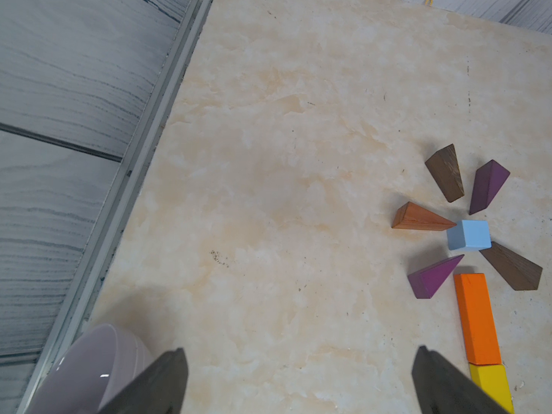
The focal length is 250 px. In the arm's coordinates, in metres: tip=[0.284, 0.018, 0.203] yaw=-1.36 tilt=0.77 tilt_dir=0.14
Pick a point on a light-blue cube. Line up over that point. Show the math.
Light-blue cube: pixel (467, 236)
Going straight down, the gripper lands at: (281, 319)
Offset right in the picture: about 0.205 m
Offset up in the picture: about 0.081 m
Picture right, in the arm's axes = (cos(yaw), sin(yaw)) = (cos(-1.36), sin(-1.36)) = (0.209, -0.978)
Picture up, in the arm's axes = (-sin(yaw), cos(yaw)) = (0.978, 0.209)
Move = offset right * picture right + offset up * picture up = 0.205 * (0.209, -0.978) + 0.081 * (0.978, 0.209) = (0.122, -0.184) m
New position = tip + move = (0.284, 0.018) + (0.122, -0.184) = (0.406, -0.166) m
Distance to move = sqrt(0.122^2 + (-0.184)^2) = 0.221 m
Lined up already (within 0.02 m)? 0.221 >= 0.02, so no
